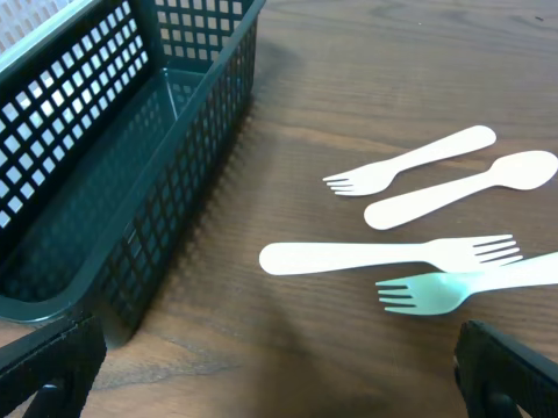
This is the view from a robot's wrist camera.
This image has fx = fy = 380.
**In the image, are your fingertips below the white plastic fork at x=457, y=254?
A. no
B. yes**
B

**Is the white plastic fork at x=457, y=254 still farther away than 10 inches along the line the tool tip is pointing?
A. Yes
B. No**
B

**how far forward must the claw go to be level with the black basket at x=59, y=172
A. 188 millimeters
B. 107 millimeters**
A

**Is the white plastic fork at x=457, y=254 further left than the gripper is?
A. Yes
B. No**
B

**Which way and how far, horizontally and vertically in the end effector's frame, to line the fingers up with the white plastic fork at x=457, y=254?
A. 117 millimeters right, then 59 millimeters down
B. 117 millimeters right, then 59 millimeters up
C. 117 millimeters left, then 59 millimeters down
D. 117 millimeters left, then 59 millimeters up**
A

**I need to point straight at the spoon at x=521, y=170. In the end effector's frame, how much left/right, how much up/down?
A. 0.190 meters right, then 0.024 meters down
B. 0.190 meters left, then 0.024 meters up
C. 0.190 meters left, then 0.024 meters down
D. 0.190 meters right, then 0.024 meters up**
A

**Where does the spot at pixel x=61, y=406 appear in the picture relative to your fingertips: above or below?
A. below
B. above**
A

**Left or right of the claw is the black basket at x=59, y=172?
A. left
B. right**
A

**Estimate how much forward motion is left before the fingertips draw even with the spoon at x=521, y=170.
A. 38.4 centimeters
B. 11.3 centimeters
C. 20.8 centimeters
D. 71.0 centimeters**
C

